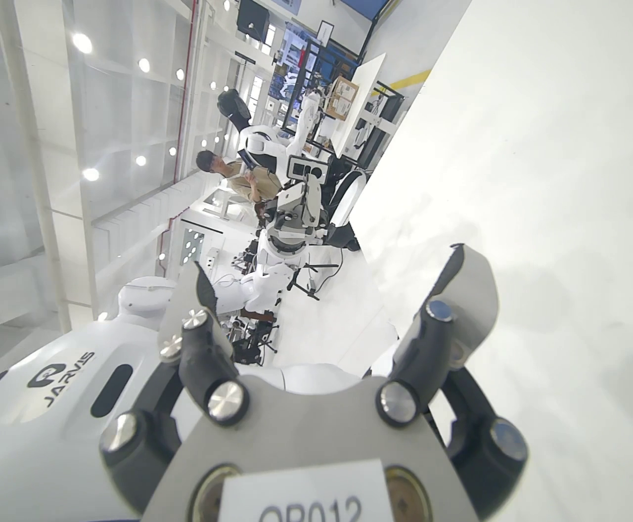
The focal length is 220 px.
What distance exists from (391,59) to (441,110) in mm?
3240

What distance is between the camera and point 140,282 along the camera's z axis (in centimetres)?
49.2

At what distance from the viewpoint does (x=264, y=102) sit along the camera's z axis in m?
4.61

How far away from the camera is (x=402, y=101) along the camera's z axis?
2025 mm

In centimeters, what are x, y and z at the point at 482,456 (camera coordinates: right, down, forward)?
(4.3, 6.2, 6.4)

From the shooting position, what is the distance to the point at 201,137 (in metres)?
4.82

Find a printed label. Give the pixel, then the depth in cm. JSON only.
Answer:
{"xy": [307, 494], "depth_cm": 4.4}

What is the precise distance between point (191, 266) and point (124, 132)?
15.451 ft

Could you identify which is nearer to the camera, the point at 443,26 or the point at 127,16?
the point at 443,26

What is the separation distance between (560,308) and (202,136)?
239.52 inches

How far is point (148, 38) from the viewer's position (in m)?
3.14

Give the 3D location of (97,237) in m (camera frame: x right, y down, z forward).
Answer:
(-3.385, -0.100, 3.169)

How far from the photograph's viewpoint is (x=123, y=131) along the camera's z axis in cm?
325.3

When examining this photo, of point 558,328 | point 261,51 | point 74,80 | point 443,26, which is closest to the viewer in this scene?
point 558,328

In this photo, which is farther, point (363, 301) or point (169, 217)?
point (169, 217)

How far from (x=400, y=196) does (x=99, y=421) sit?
1.910ft

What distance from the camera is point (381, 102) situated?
219.4cm

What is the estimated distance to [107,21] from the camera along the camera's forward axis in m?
2.56
